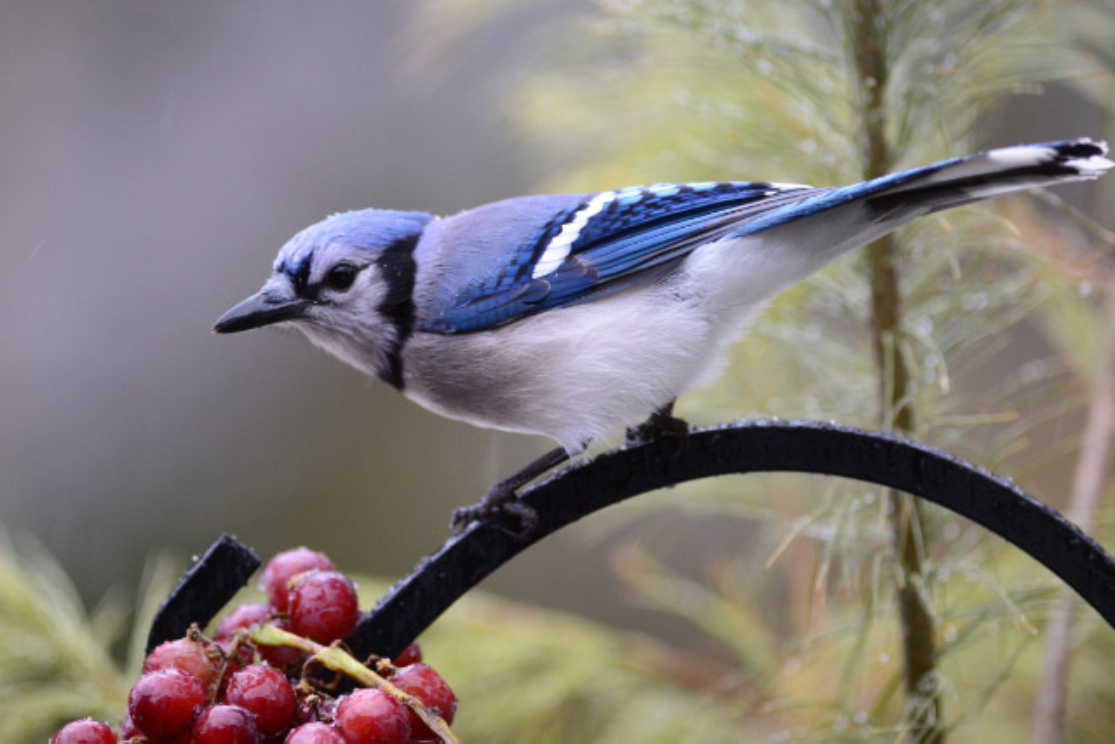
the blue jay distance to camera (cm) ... 63
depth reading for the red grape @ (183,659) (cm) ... 49
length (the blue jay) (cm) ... 29
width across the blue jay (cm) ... 8
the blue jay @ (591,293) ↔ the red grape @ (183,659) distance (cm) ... 20
